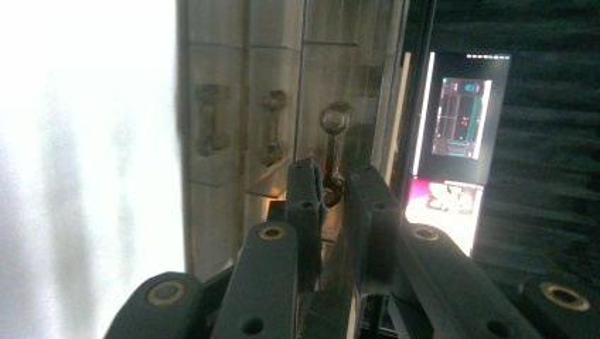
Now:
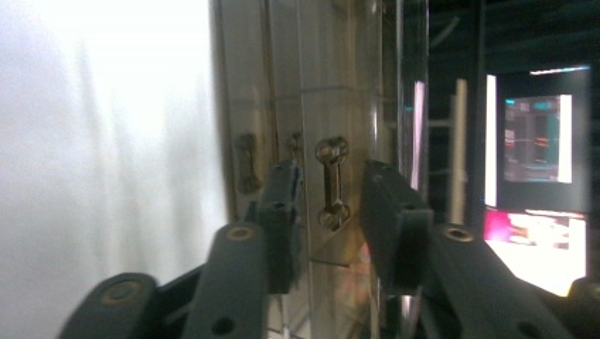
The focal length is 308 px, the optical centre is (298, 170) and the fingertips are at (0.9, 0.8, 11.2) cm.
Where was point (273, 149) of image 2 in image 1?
[242, 104]
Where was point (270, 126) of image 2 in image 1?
[240, 77]
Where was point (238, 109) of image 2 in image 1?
[200, 52]
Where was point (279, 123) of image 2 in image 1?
[252, 76]
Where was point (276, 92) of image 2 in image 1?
[252, 37]
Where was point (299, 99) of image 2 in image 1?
[286, 52]
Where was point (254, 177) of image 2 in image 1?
[216, 137]
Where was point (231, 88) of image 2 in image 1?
[193, 24]
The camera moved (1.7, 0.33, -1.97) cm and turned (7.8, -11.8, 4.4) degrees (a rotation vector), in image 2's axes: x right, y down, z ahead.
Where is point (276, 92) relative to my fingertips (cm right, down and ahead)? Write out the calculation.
Same point in image 1: (252, 37)
Lens distortion: small
With the camera's turn undone = (252, 37) rotated by (-7.8, 11.8, -4.4) degrees = (309, 87)
Disparity in x = 309 − 276 = 33 px
Pixels from centre = 309 − 298 = 11 px
Depth = (focal length × move right − pixels from centre × move ahead) / disparity = (308 × 1.7 − 11 × (-1.97)) / 33 = (523.6 − (-21.67)) / 33 = 545.27 / 33 = 16.5 cm
Right of the camera = (x − centre x) × depth / focal length = (276 − 298) × 16.5 / 308 = -1.2 cm
Down from the camera = (y − centre y) × depth / focal length = (92 − 170) × 16.5 / 308 = -4.2 cm
Offset = (right, down, depth) − fingertips = (-1.2, -4.2, 16.5) − (0.9, 0.8, 11.2) = (-2.1, -5.0, 5.3) cm
Would the fingertips close on that exact spot? no
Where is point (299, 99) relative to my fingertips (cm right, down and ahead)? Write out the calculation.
Same point in image 1: (286, 52)
Lens distortion: small
With the camera's turn undone = (286, 52) rotated by (-7.8, 11.8, -4.4) degrees = (342, 96)
Disparity in x = 342 − 299 = 43 px
Pixels from centre = 342 − 298 = 44 px
Depth = (focal length × move right − pixels from centre × move ahead) / disparity = (308 × 1.7 − 44 × (-1.97)) / 43 = (523.6 − (-86.68)) / 43 = 610.28 / 43 = 14.2 cm
Right of the camera = (x − centre x) × depth / focal length = (299 − 298) × 14.2 / 308 = 0.0 cm
Down from the camera = (y − centre y) × depth / focal length = (99 − 170) × 14.2 / 308 = -3.3 cm
Offset = (right, down, depth) − fingertips = (0.0, -3.3, 14.2) − (0.9, 0.8, 11.2) = (-0.9, -4.1, 3.0) cm
Would the fingertips close on that exact spot? no
